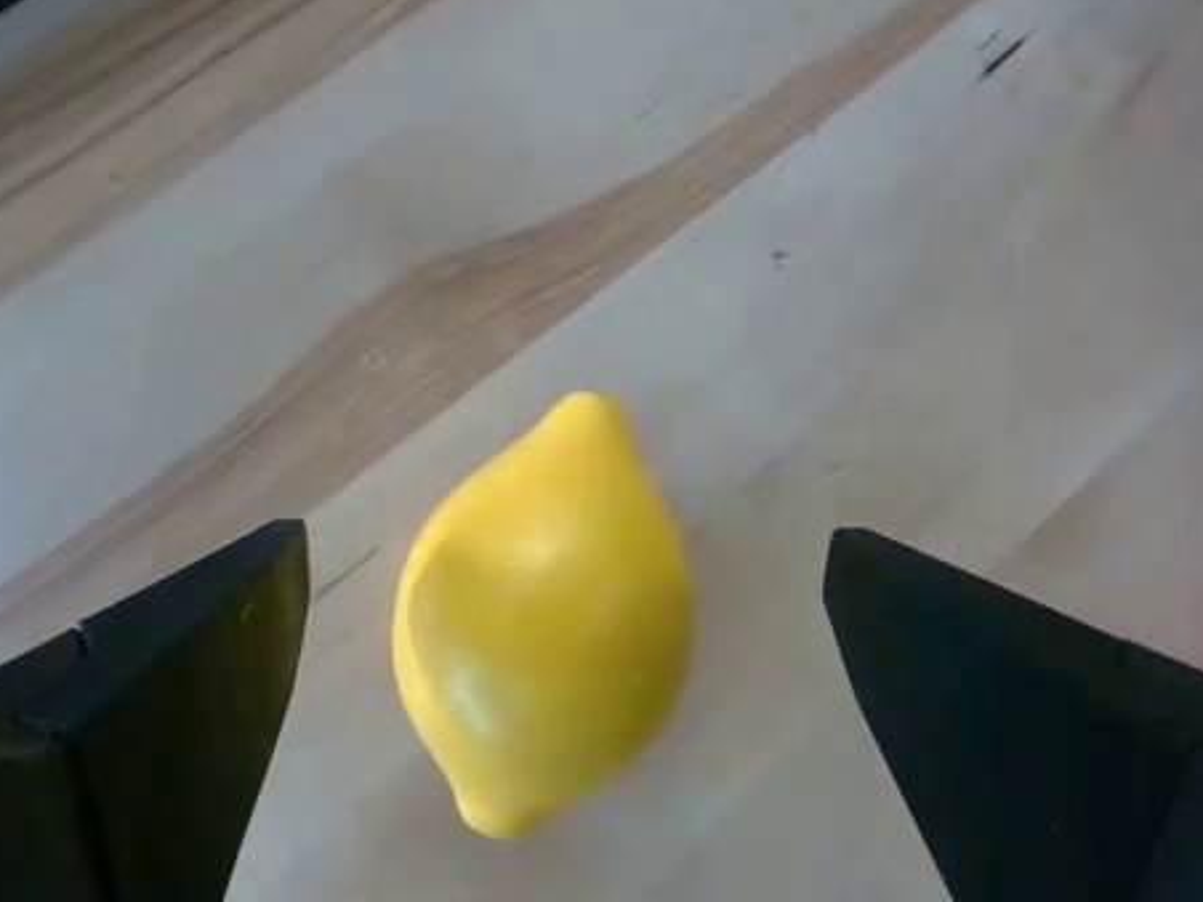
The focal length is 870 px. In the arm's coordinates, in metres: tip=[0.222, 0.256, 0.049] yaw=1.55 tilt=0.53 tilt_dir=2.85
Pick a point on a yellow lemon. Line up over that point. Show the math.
Yellow lemon: pixel (541, 607)
Going straight down, the gripper lands at: (567, 580)
Offset right in the picture ≈ -0.004 m
Offset up in the picture ≈ -0.004 m
Picture right, in the arm's axes = (cos(yaw), sin(yaw)) = (cos(1.55), sin(1.55)) = (0.021, 1.000)
Picture up, in the arm's axes = (-sin(yaw), cos(yaw)) = (-1.000, 0.021)
Move = offset right · picture right + offset up · picture up = -0.004 · (0.021, 1.000) + (-0.004) · (-1.000, 0.021) = (0.004, -0.004) m
Goal = tip + move = (0.222, 0.256) + (0.004, -0.004) = (0.226, 0.252) m
Distance to move = √(0.004² + (-0.004)²) = 0.006 m
Lined up already (within 0.02 m)? 0.006 < 0.02, so yes
